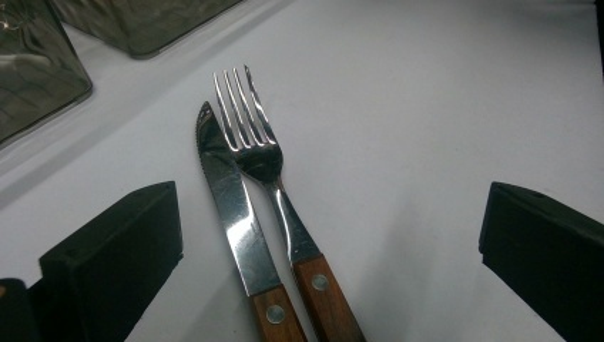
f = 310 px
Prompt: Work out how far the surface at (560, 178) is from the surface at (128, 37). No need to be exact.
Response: Approximately 26 centimeters.

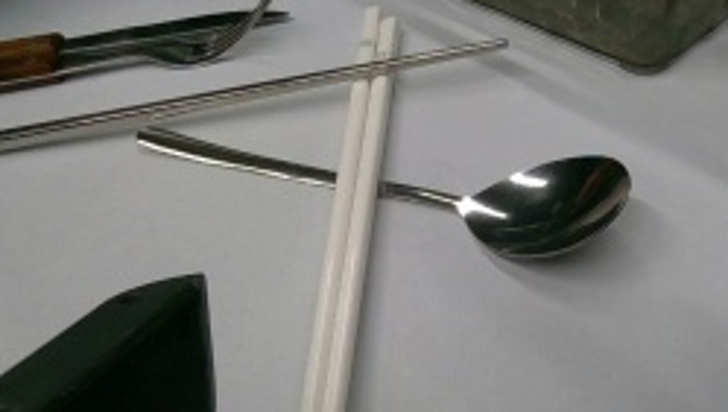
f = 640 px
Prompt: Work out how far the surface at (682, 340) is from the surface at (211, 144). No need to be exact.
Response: Approximately 17 centimeters.

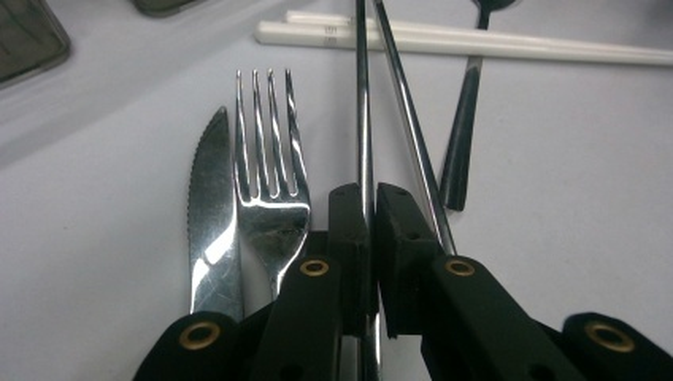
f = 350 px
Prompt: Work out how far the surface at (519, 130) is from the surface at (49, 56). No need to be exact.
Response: Approximately 19 centimeters.

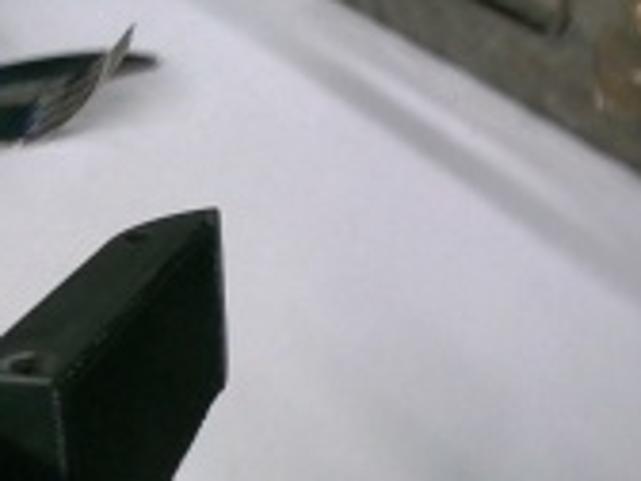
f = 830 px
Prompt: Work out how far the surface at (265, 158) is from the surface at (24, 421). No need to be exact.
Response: Approximately 17 centimeters.

